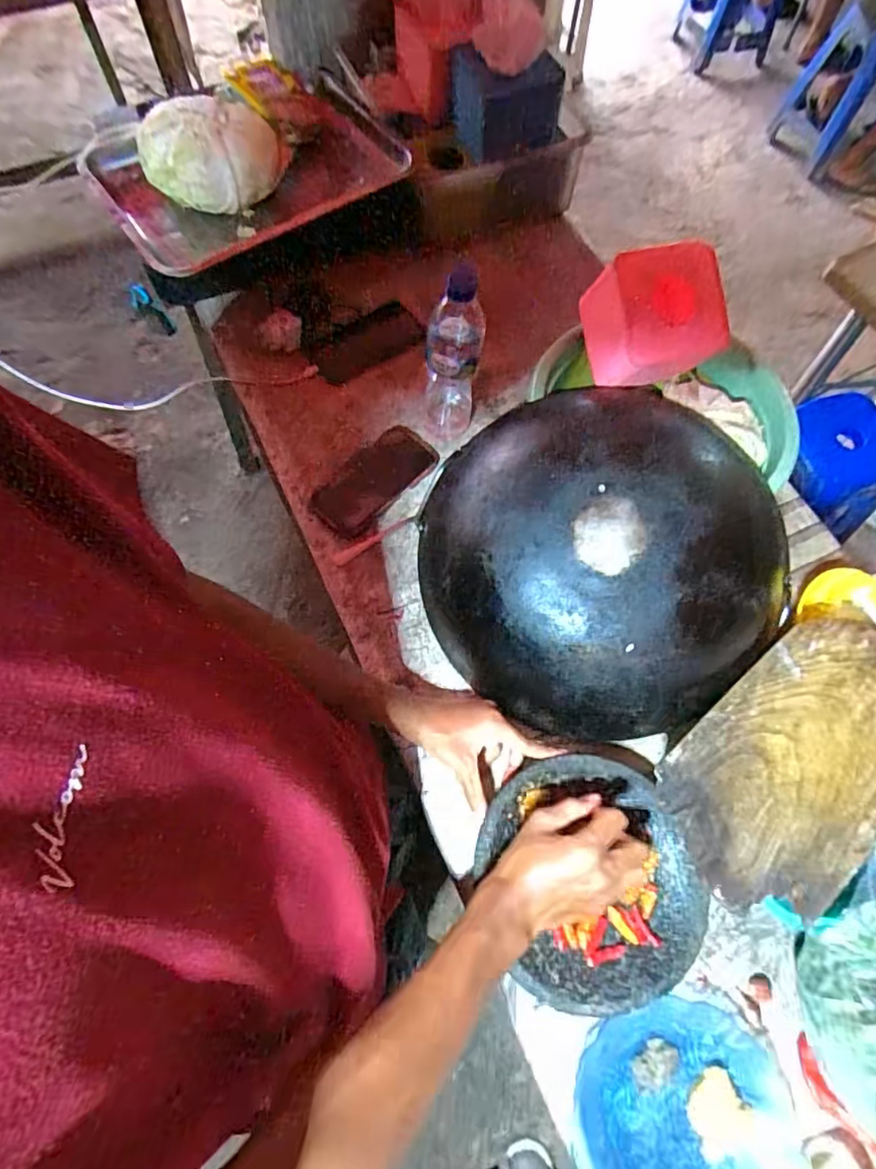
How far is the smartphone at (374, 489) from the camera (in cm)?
75.6
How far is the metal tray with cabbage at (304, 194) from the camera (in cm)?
77.2
